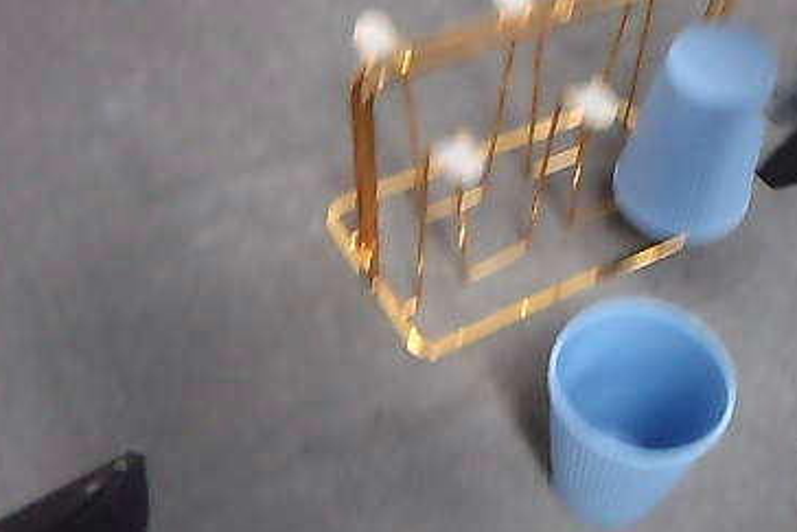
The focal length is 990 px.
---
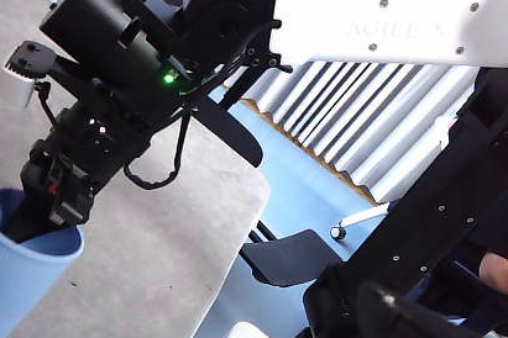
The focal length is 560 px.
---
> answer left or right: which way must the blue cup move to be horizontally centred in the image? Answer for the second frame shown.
right
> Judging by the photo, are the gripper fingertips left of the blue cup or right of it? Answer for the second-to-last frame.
left
